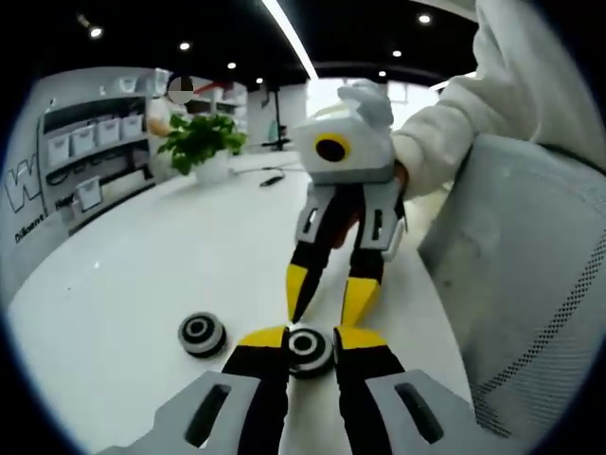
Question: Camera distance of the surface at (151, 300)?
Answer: ~17.9 cm

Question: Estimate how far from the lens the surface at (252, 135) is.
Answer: ~464.6 cm

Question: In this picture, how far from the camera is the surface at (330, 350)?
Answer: ~12.2 cm

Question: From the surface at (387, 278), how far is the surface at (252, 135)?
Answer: ~536.6 cm

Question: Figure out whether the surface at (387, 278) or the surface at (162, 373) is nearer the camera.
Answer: the surface at (162, 373)

